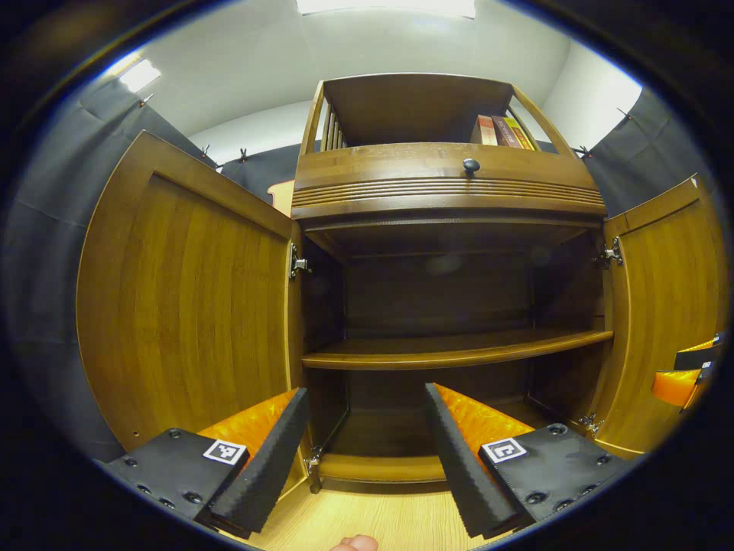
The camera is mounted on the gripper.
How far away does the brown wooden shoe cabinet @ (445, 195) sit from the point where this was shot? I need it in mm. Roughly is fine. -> 349 millimeters
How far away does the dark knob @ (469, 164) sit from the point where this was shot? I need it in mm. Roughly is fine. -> 338 millimeters
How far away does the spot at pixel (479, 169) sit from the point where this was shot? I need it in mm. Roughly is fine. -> 353 millimeters
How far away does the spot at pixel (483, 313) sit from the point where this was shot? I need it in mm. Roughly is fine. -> 632 millimeters
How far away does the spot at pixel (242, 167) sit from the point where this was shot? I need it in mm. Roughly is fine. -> 1092 millimeters
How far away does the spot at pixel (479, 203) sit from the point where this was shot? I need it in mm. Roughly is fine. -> 338 millimeters
